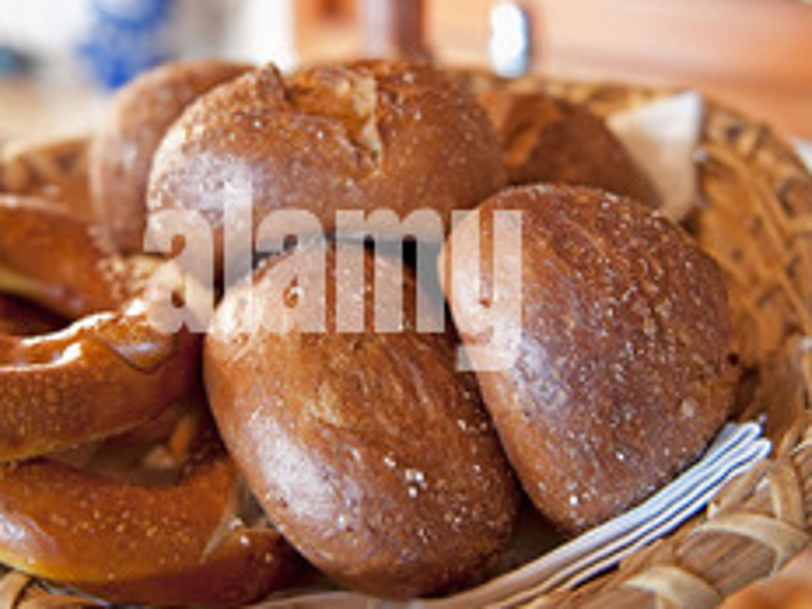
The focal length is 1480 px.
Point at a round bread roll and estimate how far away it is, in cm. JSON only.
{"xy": [323, 159], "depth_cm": 47.3}
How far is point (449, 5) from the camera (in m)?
1.38
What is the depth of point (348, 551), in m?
0.44
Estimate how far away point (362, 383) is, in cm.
45.3
